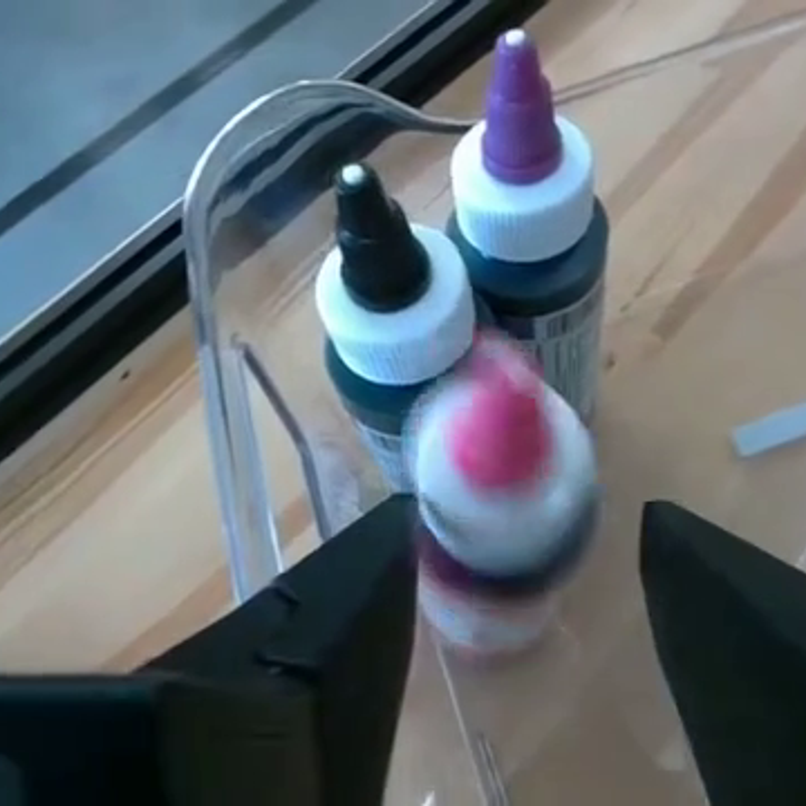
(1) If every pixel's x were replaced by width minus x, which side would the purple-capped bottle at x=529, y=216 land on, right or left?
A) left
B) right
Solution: A
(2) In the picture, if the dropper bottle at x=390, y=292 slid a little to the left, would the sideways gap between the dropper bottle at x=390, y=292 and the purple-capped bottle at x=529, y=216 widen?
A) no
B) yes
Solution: B
